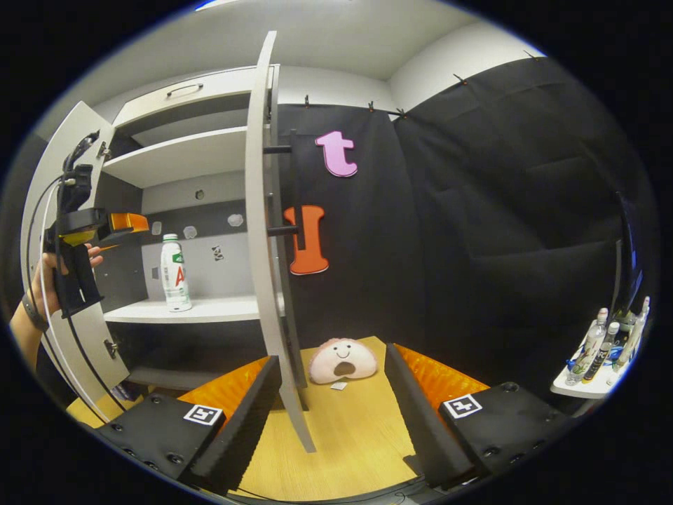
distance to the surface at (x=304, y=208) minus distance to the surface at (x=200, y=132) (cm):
34.9
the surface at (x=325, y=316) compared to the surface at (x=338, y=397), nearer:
surface at (x=338, y=397)
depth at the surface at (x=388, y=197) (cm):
98.0
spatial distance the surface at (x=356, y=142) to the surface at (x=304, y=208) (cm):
46.8
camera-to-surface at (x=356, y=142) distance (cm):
95.3
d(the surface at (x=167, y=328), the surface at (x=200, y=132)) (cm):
76.2
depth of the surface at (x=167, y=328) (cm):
58.2
